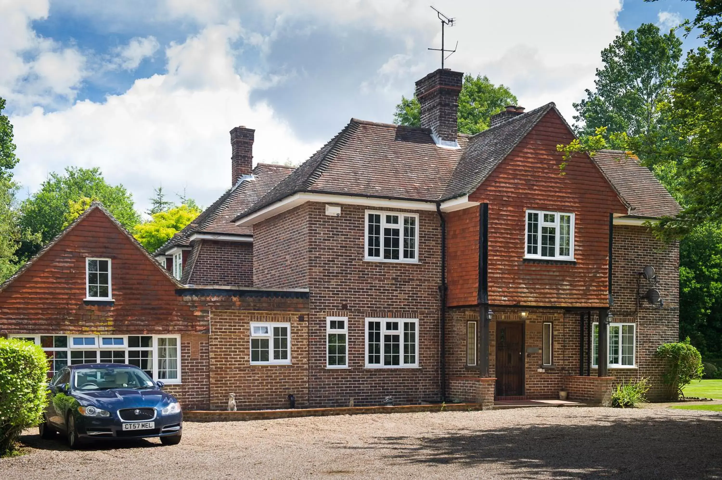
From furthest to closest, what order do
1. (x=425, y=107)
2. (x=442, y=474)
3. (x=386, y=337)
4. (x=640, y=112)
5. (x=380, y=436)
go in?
(x=640, y=112) > (x=425, y=107) > (x=386, y=337) > (x=380, y=436) > (x=442, y=474)

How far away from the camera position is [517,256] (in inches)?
933

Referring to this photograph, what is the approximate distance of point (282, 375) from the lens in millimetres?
22844

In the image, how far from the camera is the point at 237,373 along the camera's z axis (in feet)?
73.0

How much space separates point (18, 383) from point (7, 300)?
6.71 metres

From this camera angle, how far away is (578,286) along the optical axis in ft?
80.2

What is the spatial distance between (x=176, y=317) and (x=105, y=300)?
1763 mm

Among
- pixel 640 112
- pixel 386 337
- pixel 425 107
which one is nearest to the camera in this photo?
pixel 386 337

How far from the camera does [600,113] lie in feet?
196

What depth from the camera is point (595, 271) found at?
81.2ft

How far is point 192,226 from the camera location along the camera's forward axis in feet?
107

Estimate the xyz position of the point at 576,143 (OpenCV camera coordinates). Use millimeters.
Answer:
(5348, -2395, 21672)

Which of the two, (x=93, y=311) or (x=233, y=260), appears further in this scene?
(x=233, y=260)

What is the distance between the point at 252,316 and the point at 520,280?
727 cm

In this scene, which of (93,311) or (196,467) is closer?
(196,467)

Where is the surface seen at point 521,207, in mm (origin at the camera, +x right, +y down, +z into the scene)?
(4394, -901, 23984)

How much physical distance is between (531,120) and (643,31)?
1501 inches

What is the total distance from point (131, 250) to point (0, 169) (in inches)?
1379

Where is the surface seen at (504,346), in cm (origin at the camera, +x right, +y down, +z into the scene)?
(417, 311, 2545)

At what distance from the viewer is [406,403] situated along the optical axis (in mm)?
24094

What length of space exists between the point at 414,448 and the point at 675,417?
866 centimetres

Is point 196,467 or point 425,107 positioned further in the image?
point 425,107

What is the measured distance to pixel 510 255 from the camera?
2358 cm
